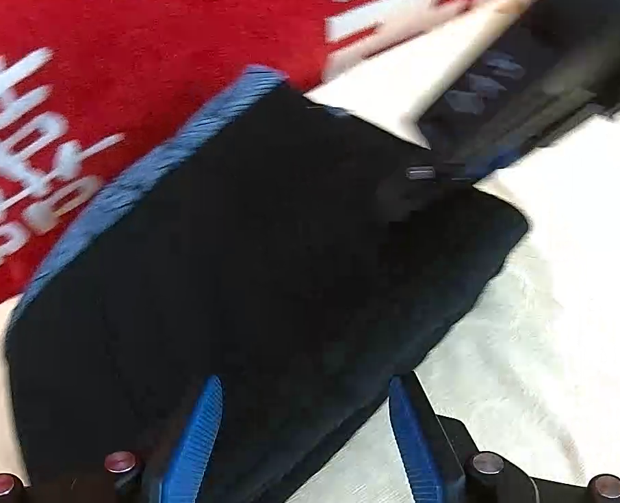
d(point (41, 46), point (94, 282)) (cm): 17.4
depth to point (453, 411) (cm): 19.4
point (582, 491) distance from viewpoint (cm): 6.4
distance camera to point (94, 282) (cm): 22.9
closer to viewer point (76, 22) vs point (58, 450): point (58, 450)
